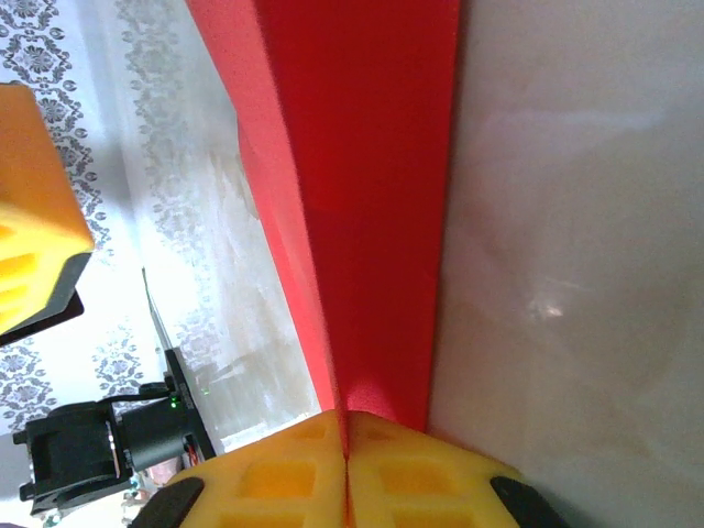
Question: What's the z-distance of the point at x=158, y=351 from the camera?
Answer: Roughly 27 in.

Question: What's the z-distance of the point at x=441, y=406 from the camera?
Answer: Roughly 3 in.

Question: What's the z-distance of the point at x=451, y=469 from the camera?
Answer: Roughly 3 in.

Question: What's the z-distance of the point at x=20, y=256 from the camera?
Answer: Roughly 3 in.

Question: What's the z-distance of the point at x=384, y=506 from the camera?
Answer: Roughly 2 in.

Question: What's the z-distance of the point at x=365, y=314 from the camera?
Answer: Roughly 3 in.

